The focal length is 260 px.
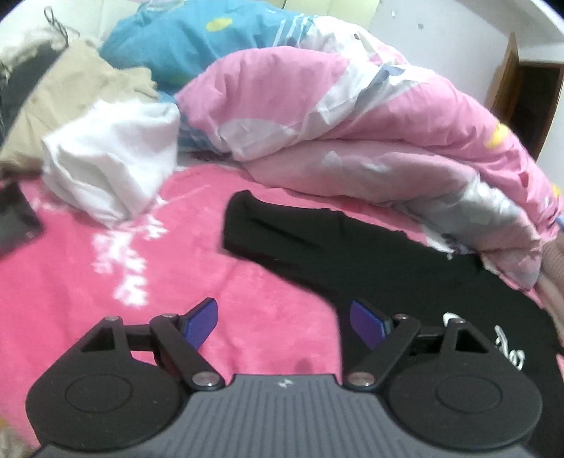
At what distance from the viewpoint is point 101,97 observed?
280 millimetres

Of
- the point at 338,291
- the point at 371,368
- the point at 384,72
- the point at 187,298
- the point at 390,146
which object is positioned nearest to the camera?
the point at 371,368

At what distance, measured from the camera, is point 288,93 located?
1.125 ft

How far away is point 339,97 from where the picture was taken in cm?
33.6

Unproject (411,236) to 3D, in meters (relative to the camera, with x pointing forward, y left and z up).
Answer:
(0.439, -0.233, 0.008)

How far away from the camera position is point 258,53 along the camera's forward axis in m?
0.335

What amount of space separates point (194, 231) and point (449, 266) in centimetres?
40.2

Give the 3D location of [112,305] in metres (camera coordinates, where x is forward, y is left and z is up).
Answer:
(0.166, 0.129, -0.049)

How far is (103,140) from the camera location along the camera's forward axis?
0.747 ft

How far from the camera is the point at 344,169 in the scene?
0.393 metres

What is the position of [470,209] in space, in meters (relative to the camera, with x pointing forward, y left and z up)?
(0.409, -0.360, 0.061)

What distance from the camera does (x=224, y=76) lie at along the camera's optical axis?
0.343 meters

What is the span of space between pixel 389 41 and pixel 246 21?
228.3cm

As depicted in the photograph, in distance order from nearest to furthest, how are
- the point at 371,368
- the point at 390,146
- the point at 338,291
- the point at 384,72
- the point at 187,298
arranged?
the point at 371,368 → the point at 187,298 → the point at 338,291 → the point at 384,72 → the point at 390,146

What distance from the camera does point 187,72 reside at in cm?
40.5

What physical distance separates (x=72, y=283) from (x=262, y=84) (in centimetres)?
35.3

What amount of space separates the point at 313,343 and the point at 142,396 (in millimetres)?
168

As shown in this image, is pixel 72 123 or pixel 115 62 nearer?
pixel 72 123

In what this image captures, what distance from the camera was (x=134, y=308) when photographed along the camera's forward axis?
174 millimetres

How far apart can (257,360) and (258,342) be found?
0.055 feet

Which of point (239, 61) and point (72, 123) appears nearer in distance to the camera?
point (72, 123)

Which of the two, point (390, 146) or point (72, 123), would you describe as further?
point (390, 146)

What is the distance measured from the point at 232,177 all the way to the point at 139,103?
0.623 ft
